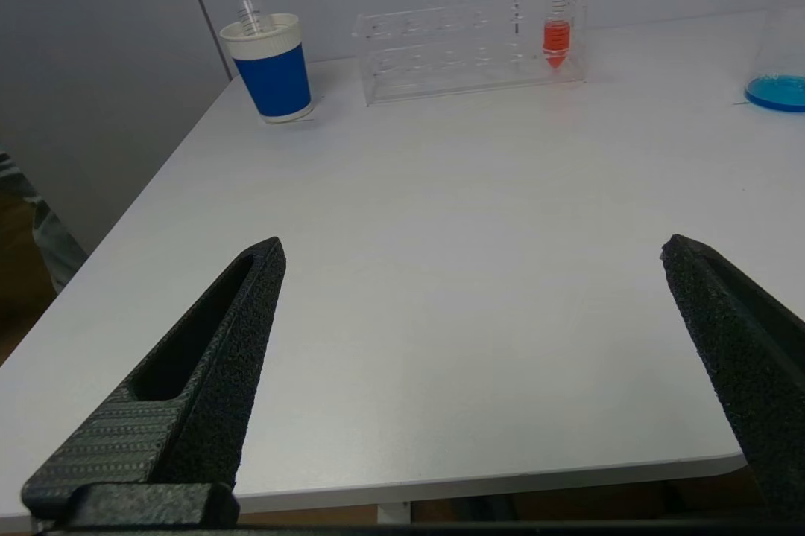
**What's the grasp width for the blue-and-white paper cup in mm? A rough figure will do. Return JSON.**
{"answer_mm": 65}

